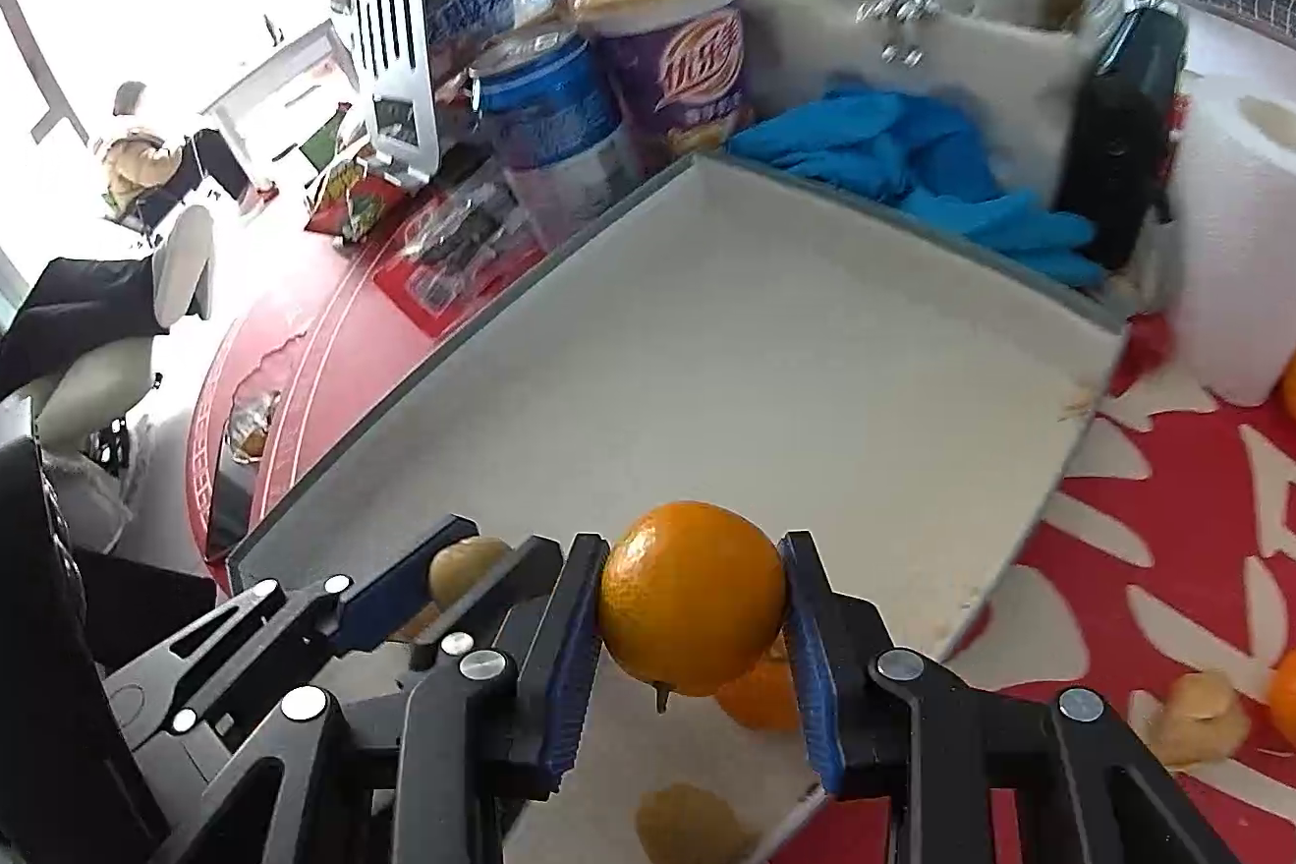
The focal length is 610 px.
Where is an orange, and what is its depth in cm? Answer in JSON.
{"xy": [695, 580], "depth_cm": 9.6}
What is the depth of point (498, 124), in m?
0.23
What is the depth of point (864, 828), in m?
0.12
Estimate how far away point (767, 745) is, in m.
0.14
